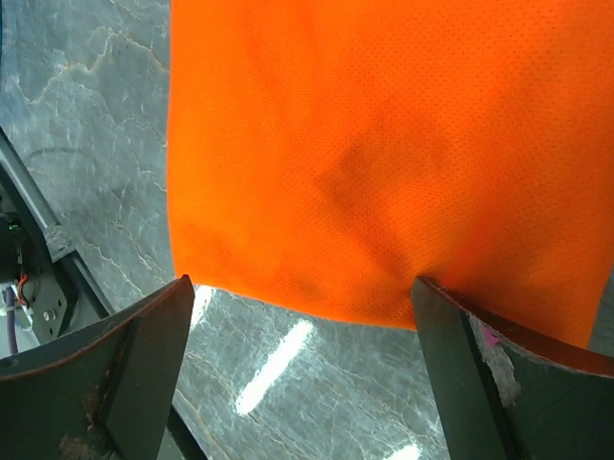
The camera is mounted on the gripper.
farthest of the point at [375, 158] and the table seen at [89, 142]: The table seen at [89, 142]
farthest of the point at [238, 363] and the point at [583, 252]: The point at [238, 363]
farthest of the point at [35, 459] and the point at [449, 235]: The point at [449, 235]
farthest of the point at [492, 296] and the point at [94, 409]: The point at [492, 296]
